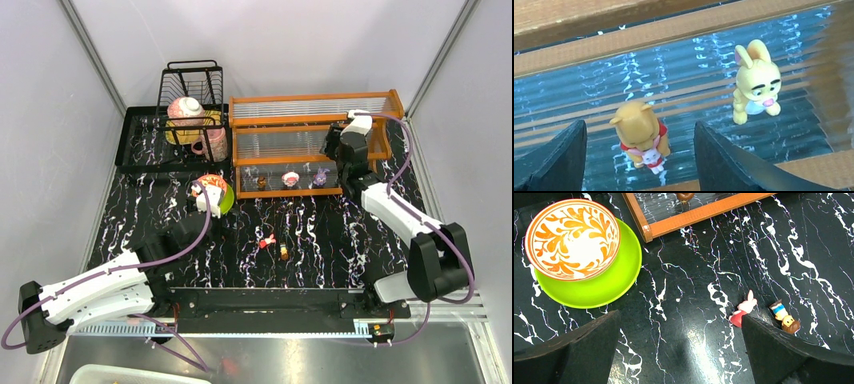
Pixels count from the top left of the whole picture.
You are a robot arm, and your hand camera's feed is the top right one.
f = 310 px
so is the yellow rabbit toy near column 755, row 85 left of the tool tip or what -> No
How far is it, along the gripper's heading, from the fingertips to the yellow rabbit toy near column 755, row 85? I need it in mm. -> 27
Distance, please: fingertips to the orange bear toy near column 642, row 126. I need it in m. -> 0.015
